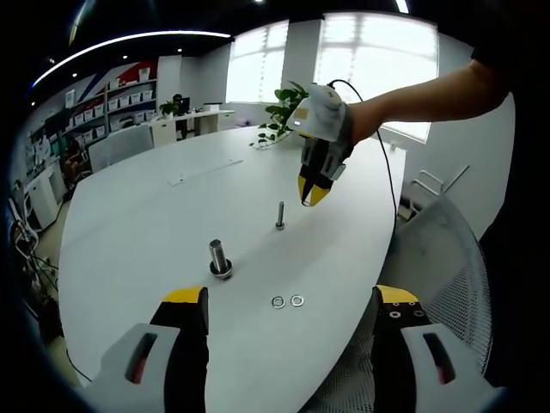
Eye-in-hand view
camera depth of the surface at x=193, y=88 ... 394 centimeters
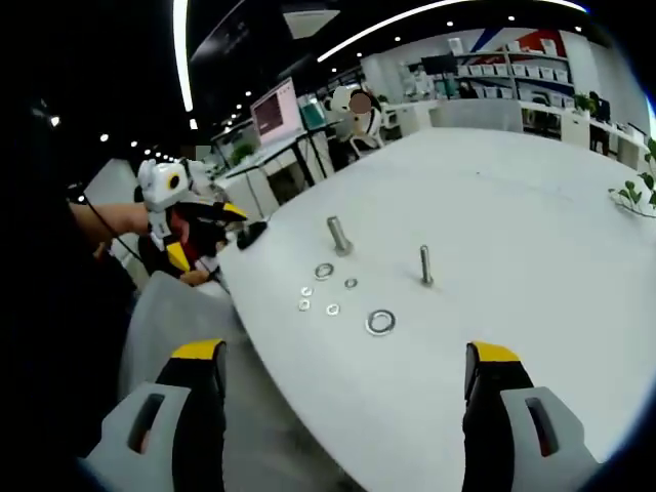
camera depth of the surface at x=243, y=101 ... 334 centimeters
